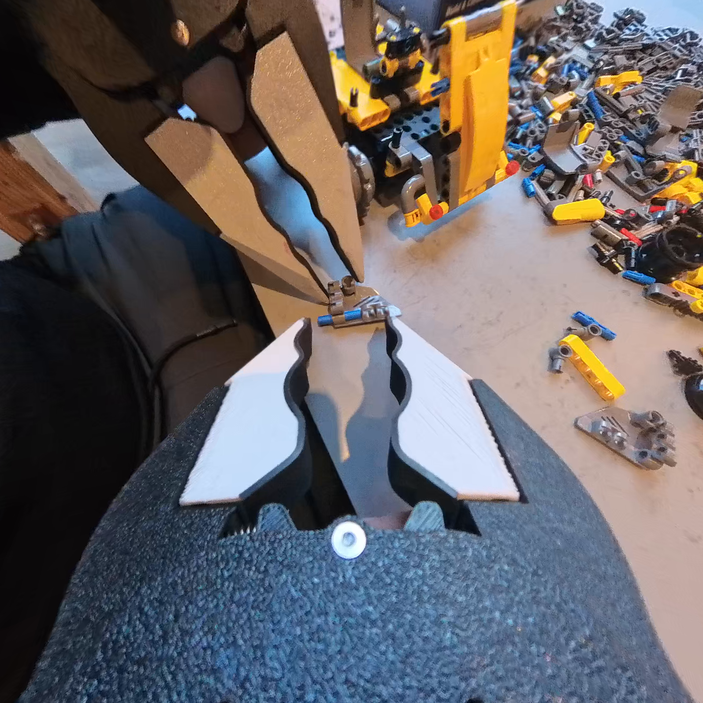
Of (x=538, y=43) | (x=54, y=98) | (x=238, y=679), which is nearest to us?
(x=238, y=679)

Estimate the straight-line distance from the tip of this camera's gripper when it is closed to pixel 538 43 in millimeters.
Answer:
338

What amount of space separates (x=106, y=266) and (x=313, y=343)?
0.245m

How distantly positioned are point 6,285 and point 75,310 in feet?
0.137

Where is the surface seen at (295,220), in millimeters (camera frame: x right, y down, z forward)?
(-37, -86, 195)

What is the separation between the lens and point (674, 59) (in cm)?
26.1

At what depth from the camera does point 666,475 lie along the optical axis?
14.9 cm

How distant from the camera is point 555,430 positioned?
15.5cm

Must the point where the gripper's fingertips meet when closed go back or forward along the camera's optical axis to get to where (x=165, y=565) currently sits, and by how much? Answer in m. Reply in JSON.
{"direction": "back", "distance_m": 0.101}

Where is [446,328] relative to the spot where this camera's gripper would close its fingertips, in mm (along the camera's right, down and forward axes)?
(56, 1, 20)

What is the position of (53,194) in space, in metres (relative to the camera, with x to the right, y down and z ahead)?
(-0.777, -0.409, 0.768)

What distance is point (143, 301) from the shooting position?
10.33 inches

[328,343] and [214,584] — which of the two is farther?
[328,343]

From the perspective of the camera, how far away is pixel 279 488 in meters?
0.067

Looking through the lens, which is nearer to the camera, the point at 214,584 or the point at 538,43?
the point at 214,584

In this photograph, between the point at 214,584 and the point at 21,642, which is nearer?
the point at 214,584

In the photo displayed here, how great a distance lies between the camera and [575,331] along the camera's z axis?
0.556ft

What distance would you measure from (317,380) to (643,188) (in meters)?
0.273

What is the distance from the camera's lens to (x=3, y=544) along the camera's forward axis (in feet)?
0.438

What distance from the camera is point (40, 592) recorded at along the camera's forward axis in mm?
148

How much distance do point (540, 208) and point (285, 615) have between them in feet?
0.853

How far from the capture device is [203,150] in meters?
0.118

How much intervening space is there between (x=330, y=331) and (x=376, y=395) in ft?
0.147

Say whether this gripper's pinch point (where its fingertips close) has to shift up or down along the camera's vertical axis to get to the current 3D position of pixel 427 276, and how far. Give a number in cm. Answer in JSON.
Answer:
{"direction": "up", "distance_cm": 3.3}

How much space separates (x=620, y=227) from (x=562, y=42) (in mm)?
215

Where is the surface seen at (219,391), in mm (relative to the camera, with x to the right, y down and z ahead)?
(-41, 12, 91)

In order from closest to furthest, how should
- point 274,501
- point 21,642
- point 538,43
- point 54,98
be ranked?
point 274,501, point 21,642, point 54,98, point 538,43
